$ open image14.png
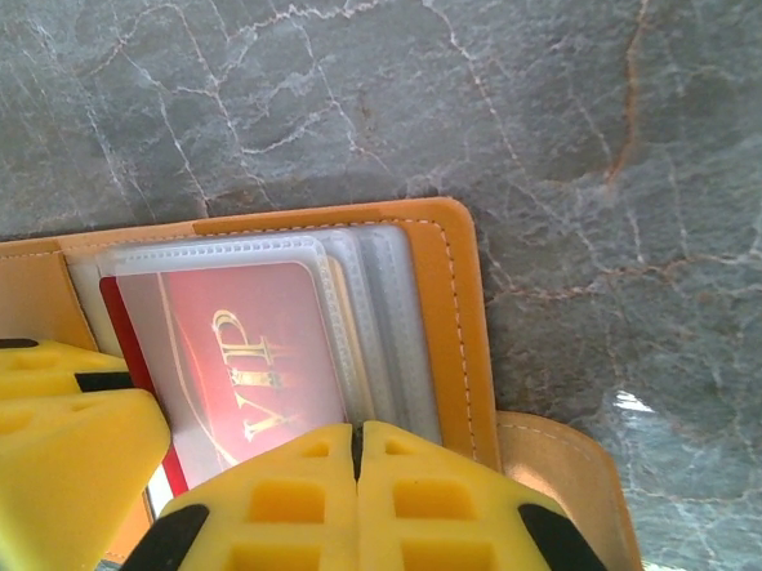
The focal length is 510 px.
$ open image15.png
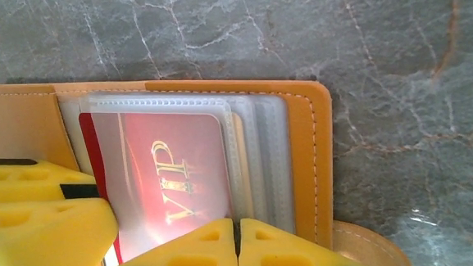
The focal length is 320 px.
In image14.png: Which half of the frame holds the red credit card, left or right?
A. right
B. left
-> B
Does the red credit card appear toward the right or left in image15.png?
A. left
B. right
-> A
